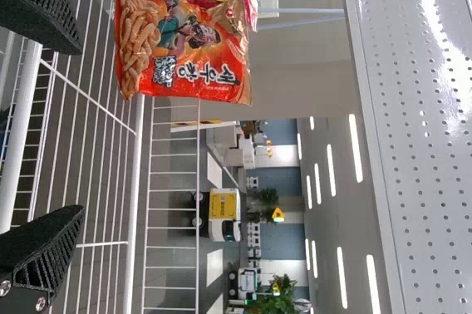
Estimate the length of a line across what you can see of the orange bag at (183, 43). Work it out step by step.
Actual size ≈ 19.4 cm
Opposite edges: (116, 40), (247, 46)
Apparent size = √((247 − 116)² + (46 − 40)²) = 131 px
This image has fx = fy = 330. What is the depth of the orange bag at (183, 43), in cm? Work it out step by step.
Depth = focal length × actual size / apparent size = 330 × 19.4 / 131 = 48.9 cm
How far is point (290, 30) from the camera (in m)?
1.69
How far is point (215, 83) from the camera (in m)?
0.49
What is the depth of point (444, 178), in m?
0.43
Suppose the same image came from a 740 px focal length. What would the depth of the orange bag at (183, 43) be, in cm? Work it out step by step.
Depth = focal length × actual size / apparent size = 740 × 19.4 / 131 = 109.6 cm
